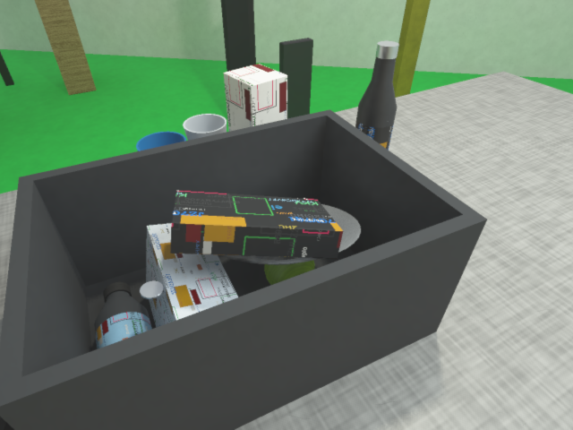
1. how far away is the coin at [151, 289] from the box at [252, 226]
12.0 cm
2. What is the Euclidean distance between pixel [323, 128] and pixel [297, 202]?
16.1 cm
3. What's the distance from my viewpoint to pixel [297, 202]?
39.5 cm
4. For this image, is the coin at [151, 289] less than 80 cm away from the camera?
yep
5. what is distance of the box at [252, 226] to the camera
32.1 cm
